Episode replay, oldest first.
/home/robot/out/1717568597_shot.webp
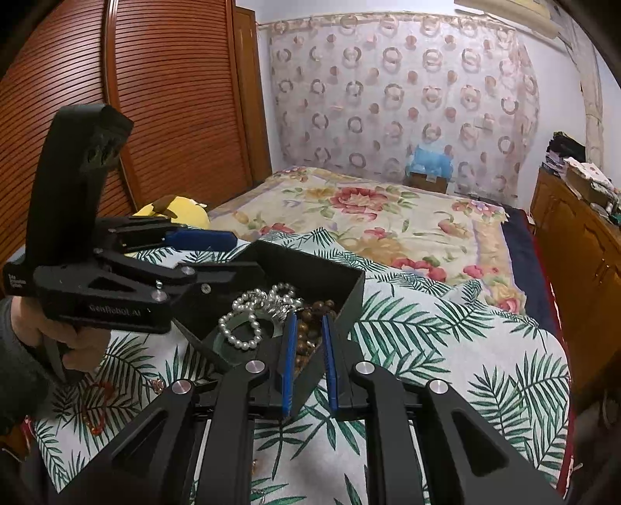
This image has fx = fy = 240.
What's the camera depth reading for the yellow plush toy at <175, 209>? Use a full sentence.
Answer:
The yellow plush toy at <175, 209> appears at a camera distance of 67.0 cm.
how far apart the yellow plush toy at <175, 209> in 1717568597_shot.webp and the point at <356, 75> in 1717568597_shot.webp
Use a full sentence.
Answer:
The yellow plush toy at <175, 209> in 1717568597_shot.webp and the point at <356, 75> in 1717568597_shot.webp sit about 174.7 cm from each other.
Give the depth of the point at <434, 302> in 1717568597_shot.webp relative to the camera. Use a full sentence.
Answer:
The camera depth at the point at <434, 302> in 1717568597_shot.webp is 23.2 cm.
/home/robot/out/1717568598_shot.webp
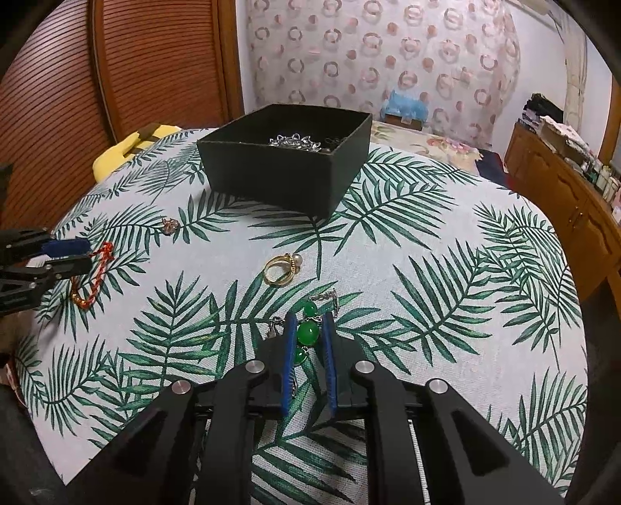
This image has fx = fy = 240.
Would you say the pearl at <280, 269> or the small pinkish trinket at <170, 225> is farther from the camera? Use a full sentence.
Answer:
Between the small pinkish trinket at <170, 225> and the pearl at <280, 269>, the one that lies farther from the camera is the small pinkish trinket.
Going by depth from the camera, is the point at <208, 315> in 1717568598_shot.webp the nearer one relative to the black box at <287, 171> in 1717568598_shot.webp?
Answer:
Yes.
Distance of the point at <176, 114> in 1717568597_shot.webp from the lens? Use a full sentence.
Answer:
The point at <176, 114> in 1717568597_shot.webp has a depth from the camera of 77.6 cm.
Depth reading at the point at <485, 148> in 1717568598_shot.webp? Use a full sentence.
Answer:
The distance from the camera to the point at <485, 148> in 1717568598_shot.webp is 145.0 cm.
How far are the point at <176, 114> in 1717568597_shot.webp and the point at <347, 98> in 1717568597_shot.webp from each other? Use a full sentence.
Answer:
The distance from the point at <176, 114> in 1717568597_shot.webp to the point at <347, 98> in 1717568597_shot.webp is 141.3 cm.
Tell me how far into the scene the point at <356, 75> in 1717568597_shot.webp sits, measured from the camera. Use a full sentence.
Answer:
The range from the camera to the point at <356, 75> in 1717568597_shot.webp is 146.1 cm.
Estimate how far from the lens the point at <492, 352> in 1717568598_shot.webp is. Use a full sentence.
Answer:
The camera sees the point at <492, 352> in 1717568598_shot.webp at a depth of 10.9 cm.
